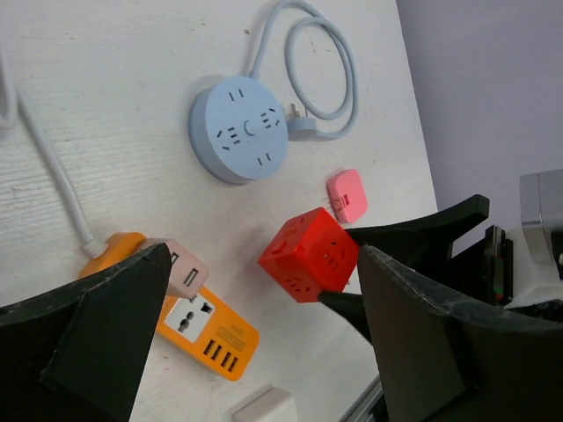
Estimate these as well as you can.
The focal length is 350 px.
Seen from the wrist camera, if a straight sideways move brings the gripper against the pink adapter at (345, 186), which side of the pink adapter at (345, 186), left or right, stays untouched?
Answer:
Right.
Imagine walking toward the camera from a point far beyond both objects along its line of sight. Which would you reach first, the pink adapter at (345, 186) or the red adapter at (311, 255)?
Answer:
The pink adapter.
